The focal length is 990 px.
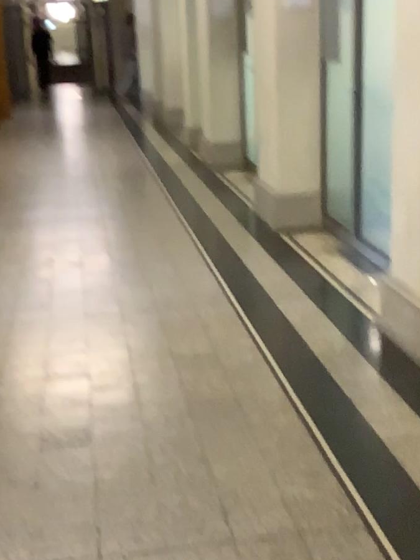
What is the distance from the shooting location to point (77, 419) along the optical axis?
12.7 ft

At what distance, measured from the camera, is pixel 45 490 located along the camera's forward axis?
129 inches

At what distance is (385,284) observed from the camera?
4926 millimetres

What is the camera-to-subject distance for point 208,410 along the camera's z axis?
3918 mm

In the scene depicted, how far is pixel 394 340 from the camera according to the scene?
183 inches

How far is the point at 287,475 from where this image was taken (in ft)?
10.9

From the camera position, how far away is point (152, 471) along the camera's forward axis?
3391 millimetres

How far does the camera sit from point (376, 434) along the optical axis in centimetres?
363
